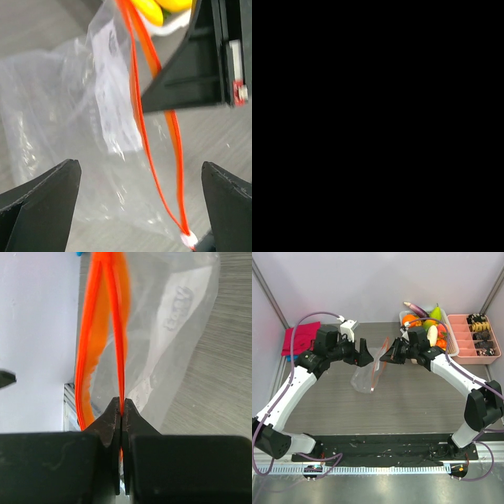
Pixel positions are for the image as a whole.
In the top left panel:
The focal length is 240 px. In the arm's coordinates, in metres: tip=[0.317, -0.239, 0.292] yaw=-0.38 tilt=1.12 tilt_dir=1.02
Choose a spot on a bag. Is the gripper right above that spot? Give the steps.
Bag: pixel (65, 104)
Where the gripper would land: (85, 180)
Offset right in the image ~ -0.042 m
Offset up in the image ~ 0.129 m
Image right, in the arm's axes = (cos(yaw), sin(yaw)) = (cos(-0.38), sin(-0.38)) = (0.929, -0.371)
Image up, in the arm's axes = (-sin(yaw), cos(yaw)) = (0.371, 0.929)
Move = offset right * image right + offset up * image up = -0.042 * (0.929, -0.371) + 0.129 * (0.371, 0.929) = (0.009, 0.135) m
New position = tip + move = (0.317, -0.239) + (0.009, 0.135) = (0.326, -0.104) m
Length of the move = sqrt(0.009**2 + 0.135**2) = 0.135 m
Lined up (within 0.02 m)? 0.135 >= 0.02, so no
